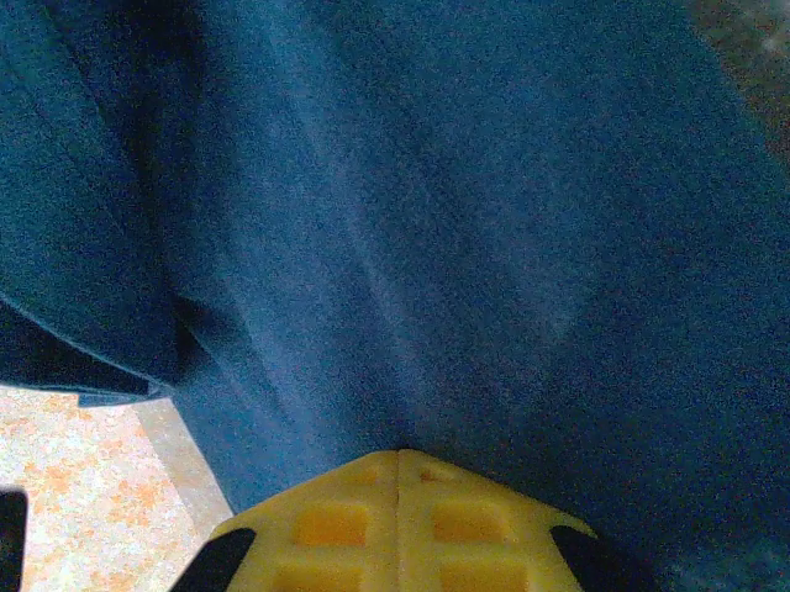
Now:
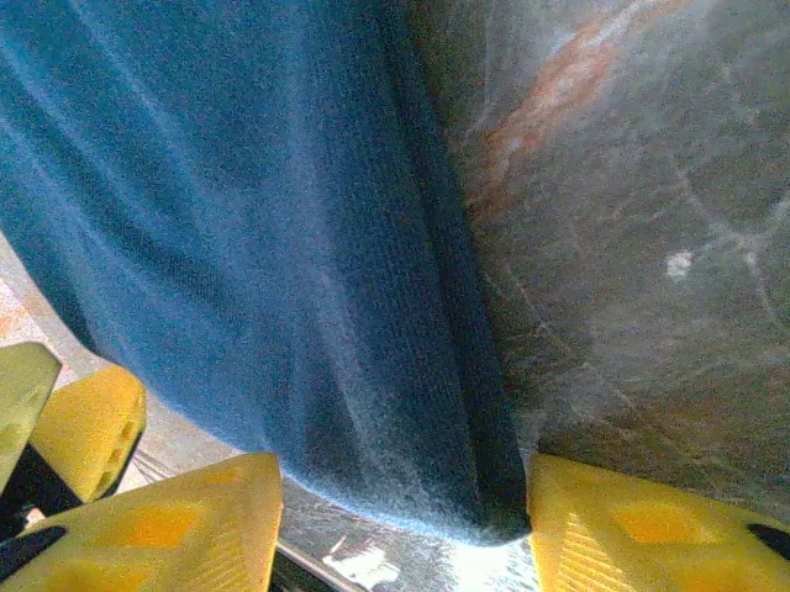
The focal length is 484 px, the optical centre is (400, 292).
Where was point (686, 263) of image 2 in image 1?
out of view
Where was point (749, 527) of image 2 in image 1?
on the gripper
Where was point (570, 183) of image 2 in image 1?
out of view
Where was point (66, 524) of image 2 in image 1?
on the gripper
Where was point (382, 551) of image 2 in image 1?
out of view
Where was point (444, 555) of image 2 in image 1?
out of view
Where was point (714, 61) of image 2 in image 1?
out of view
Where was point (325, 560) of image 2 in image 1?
out of view
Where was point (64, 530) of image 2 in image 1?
on the gripper
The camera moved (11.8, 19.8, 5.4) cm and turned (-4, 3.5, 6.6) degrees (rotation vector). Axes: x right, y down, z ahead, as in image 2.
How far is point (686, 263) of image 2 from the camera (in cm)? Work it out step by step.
Match in image 1: out of view, so can't triangulate
Estimated depth ≈ 5.3 cm
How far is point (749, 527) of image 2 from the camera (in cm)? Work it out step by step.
Match in image 1: it moves with the camera, so can't triangulate
Estimated depth ≈ 6.3 cm
